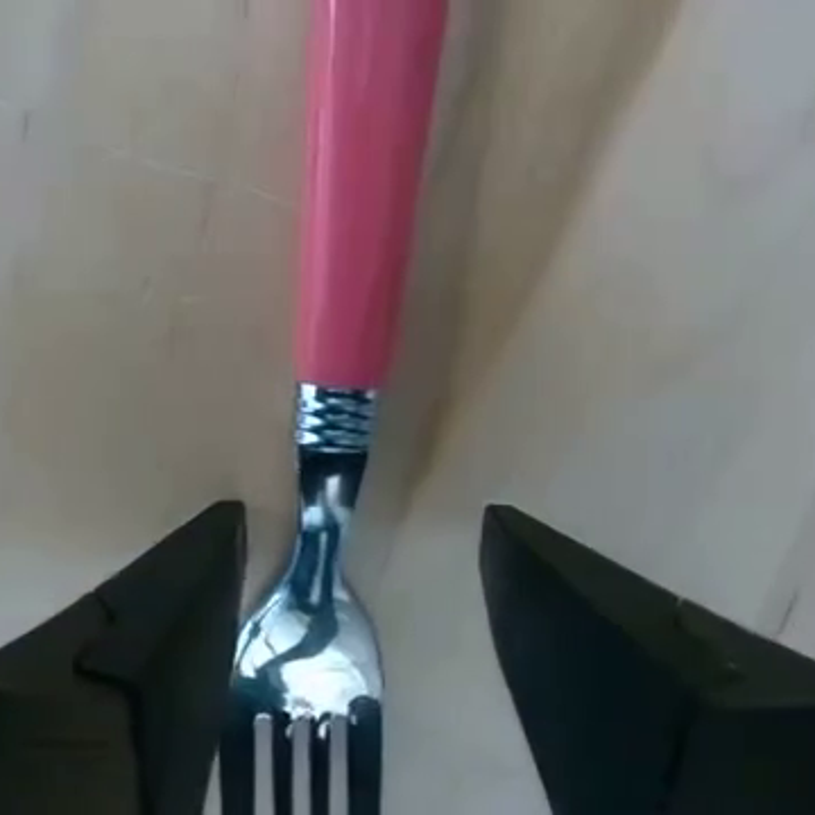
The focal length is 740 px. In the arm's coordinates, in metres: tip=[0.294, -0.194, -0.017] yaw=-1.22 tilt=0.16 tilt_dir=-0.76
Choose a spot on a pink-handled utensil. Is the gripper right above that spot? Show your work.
Pink-handled utensil: at (304, 727)
Where the gripper would land: (374, 540)
Gap right in the image ≈ -0.012 m
Gap up in the image ≈ -0.026 m
Image right, in the arm's axes = (cos(yaw), sin(yaw)) = (cos(-1.22), sin(-1.22)) = (0.344, -0.939)
Image up, in the arm's axes = (-sin(yaw), cos(yaw)) = (0.939, 0.344)
Move = gap right × image right + gap up × image up = -0.012 × (0.344, -0.939) + (-0.026) × (0.939, 0.344) = (-0.029, 0.002) m
New position = tip + move = (0.294, -0.194) + (-0.029, 0.002) = (0.265, -0.192) m
Distance to move = √((-0.029)² + 0.002²) = 0.029 m
Lined up (within 0.02 m)? 0.029 ≥ 0.02, so no
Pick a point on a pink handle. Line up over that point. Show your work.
Pink handle: at (374, 35)
Where the gripper would land: (374, 540)
Gap right in the image ≈ -0.004 m
Gap up in the image ≈ 0.068 m
Image right, in the arm's axes = (cos(yaw), sin(yaw)) = (cos(-1.22), sin(-1.22)) = (0.344, -0.939)
Image up, in the arm's axes = (-sin(yaw), cos(yaw)) = (0.939, 0.344)
Move = gap right × image right + gap up × image up = -0.004 × (0.344, -0.939) + 0.068 × (0.939, 0.344) = (0.062, 0.027) m
New position = tip + move = (0.294, -0.194) + (0.062, 0.027) = (0.356, -0.167) m
Distance to move = √(0.062² + 0.027²) = 0.068 m
Lined up before moving (within 0.02 m)? 0.068 ≥ 0.02, so no
